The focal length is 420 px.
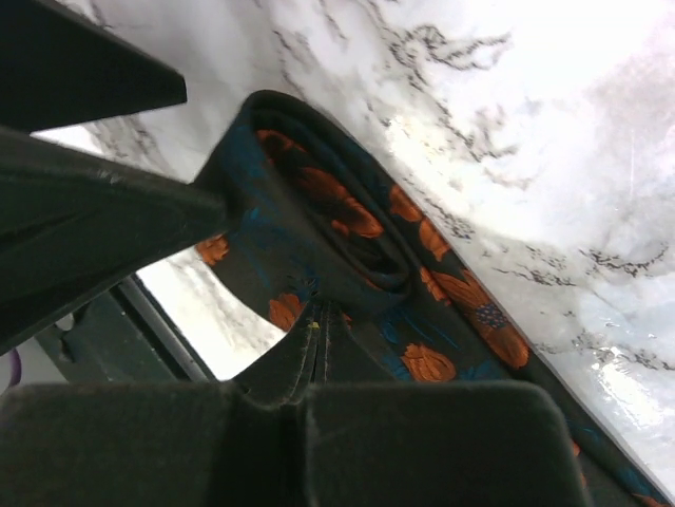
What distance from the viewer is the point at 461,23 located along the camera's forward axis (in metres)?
0.12

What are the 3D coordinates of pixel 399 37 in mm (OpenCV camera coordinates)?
(19, -70, 132)

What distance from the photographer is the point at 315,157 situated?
0.14 m

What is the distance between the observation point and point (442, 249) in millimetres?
144

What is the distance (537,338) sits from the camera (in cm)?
14.5

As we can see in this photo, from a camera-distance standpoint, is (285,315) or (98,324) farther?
(98,324)

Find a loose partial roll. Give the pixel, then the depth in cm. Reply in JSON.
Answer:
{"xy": [348, 227], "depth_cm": 14.5}

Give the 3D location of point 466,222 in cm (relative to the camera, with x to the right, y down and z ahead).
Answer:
(4.4, -1.1, 14.3)

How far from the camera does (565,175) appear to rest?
0.12 meters

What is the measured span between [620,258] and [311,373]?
102mm

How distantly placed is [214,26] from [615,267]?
168 mm

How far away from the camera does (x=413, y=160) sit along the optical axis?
0.14 metres

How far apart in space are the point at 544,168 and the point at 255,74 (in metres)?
0.11

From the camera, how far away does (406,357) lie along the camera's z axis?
0.15 meters

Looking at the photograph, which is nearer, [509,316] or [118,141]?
[509,316]

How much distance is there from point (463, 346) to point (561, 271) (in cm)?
4.0

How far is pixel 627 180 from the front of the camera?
11.7 centimetres

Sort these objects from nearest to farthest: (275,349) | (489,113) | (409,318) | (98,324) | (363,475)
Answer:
(363,475)
(275,349)
(489,113)
(409,318)
(98,324)
